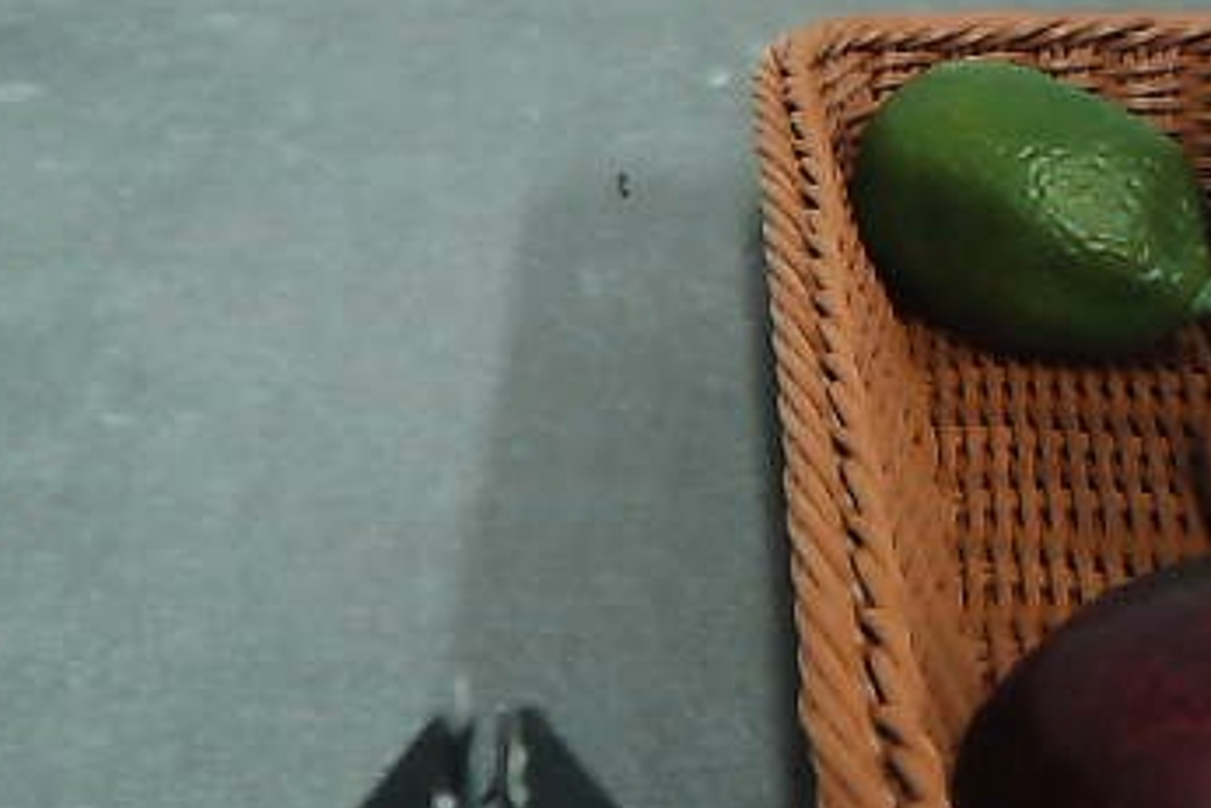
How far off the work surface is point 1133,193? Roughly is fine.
It's 2 inches up.
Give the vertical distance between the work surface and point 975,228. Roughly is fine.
It's 2 inches up.
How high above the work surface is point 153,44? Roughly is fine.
It's 0 inches up.
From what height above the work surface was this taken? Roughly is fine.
It's 8 inches up.
